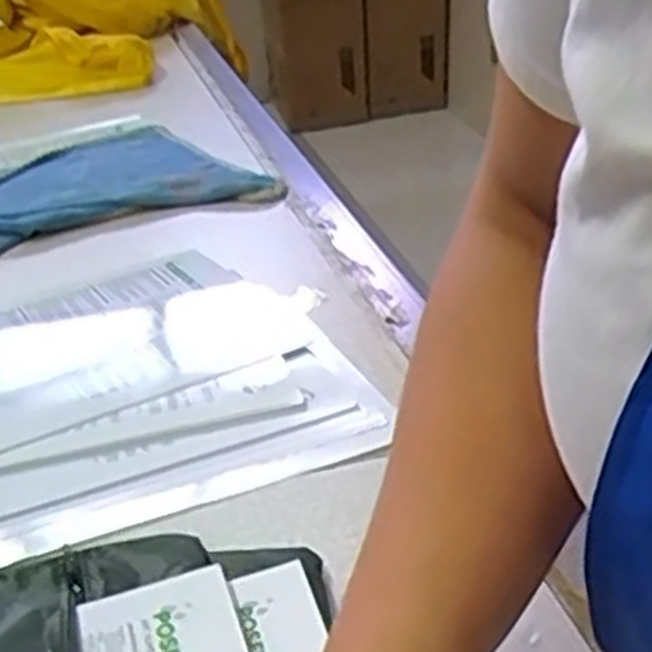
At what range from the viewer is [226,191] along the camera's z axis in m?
0.97

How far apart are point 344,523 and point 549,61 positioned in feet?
0.92

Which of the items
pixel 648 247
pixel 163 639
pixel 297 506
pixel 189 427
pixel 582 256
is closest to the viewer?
pixel 648 247

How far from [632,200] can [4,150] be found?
1.07 m

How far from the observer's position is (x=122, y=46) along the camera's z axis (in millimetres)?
1468

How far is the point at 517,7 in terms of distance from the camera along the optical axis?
0.31 metres

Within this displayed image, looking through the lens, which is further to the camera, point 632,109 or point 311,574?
point 311,574

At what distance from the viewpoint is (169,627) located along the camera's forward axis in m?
0.42

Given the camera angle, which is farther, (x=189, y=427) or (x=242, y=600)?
(x=189, y=427)

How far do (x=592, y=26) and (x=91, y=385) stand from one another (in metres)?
0.48

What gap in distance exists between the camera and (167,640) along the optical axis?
0.41 metres

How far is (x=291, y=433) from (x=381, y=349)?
11.4 centimetres

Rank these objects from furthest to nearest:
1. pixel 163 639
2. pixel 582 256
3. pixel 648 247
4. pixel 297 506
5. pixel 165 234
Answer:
1. pixel 165 234
2. pixel 297 506
3. pixel 163 639
4. pixel 582 256
5. pixel 648 247

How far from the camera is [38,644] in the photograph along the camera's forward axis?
411mm

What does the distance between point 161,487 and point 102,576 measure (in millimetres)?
101

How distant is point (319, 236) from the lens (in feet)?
2.83

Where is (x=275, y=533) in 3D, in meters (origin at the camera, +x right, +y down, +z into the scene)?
(-0.027, 0.110, 0.504)

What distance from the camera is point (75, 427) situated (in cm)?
59.2

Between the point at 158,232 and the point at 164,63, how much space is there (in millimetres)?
662

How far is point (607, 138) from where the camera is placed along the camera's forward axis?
20.5 centimetres

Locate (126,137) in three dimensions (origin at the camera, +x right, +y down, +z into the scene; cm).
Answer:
(-23.8, -22.3, 115.9)

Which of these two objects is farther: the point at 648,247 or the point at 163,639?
the point at 163,639

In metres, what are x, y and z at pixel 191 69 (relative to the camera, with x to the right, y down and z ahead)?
(-0.203, -0.380, 1.468)
